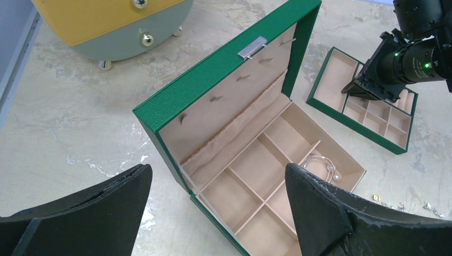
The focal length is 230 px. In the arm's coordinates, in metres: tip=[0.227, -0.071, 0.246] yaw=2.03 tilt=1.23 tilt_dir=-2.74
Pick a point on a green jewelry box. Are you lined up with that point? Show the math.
Green jewelry box: pixel (379, 119)
Spot straight below the gripper: (199, 202)
Offset right in the image ≈ 0.357 m
Offset up in the image ≈ 0.165 m
Image right, in the arm's axes = (cos(yaw), sin(yaw)) = (cos(2.03), sin(2.03)) = (-0.443, 0.896)
Image up, in the arm's axes = (-sin(yaw), cos(yaw)) = (-0.896, -0.443)
Move = offset right × image right + offset up × image up = 0.357 × (-0.443, 0.896) + 0.165 × (-0.896, -0.443) = (-0.306, 0.247) m
Target = tip + move = (0.227, -0.071) + (-0.306, 0.247) = (-0.079, 0.176) m
Length of the move = √((-0.306)² + 0.247²) = 0.393 m
Lined up (within 0.02 m)? 0.393 ≥ 0.02, so no
